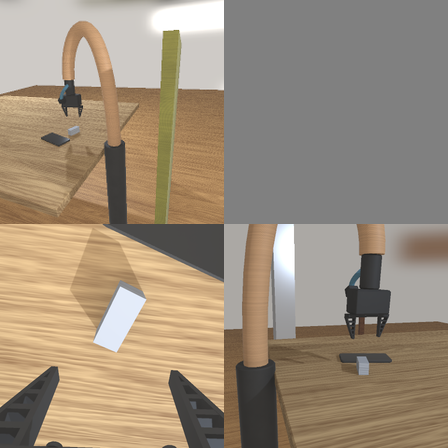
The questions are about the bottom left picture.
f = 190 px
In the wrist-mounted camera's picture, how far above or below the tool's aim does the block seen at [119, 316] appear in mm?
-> 15 millimeters up
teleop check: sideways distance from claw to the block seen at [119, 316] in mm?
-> 3 millimeters right
